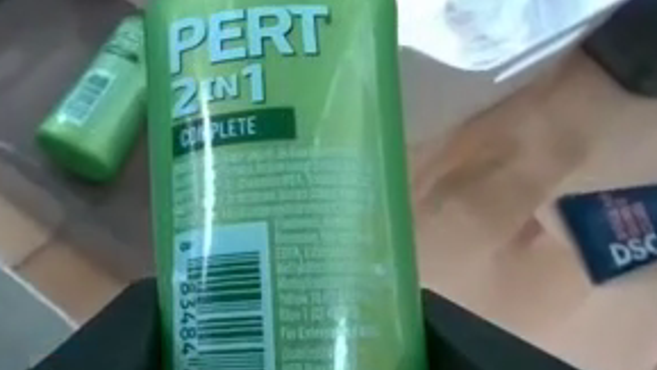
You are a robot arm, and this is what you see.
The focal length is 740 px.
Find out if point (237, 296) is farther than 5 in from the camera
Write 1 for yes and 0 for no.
0
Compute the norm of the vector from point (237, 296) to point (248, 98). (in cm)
~2.3 cm
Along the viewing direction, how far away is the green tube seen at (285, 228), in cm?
~8.1 cm
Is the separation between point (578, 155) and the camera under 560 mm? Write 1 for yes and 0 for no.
1
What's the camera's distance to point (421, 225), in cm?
~35.8 cm
